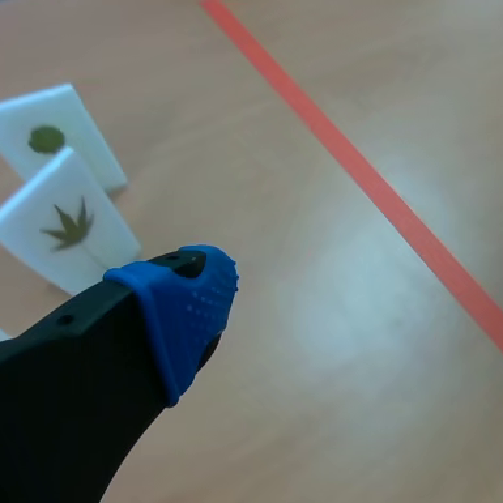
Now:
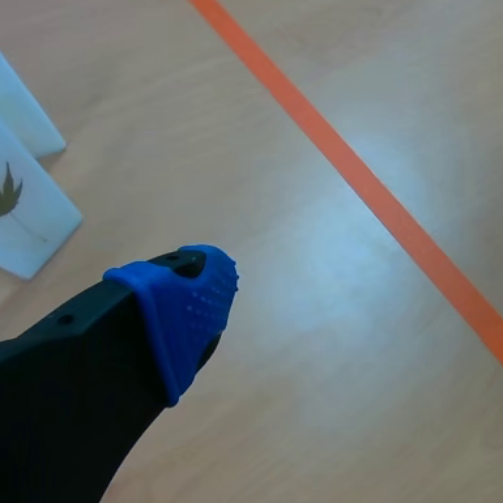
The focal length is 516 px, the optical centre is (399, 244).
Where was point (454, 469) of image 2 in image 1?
[489, 497]
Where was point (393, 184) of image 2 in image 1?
[429, 219]
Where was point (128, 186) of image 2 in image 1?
[182, 219]
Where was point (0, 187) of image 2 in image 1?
[75, 219]
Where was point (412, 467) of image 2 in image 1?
[447, 493]
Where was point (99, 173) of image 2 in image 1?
[156, 207]
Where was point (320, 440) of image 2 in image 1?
[358, 464]
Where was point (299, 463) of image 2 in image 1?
[338, 486]
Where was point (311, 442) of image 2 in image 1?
[349, 465]
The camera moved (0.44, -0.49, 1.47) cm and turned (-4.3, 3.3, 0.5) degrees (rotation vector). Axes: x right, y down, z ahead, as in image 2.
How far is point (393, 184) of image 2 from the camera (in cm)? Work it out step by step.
In image 1: (429, 219)
Lens distortion: small
Without the rotation = (429, 219) rotated by (4.3, -3.3, -0.5) degrees = (399, 180)
Disparity in x = 399 - 393 = 6 px, too small to triangulate
Depth by eye ≈ 36.6 cm
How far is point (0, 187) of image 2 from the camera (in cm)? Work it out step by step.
In image 1: (75, 219)
Lens distortion: too large to triangulate
Depth by eye ≈ 26.8 cm
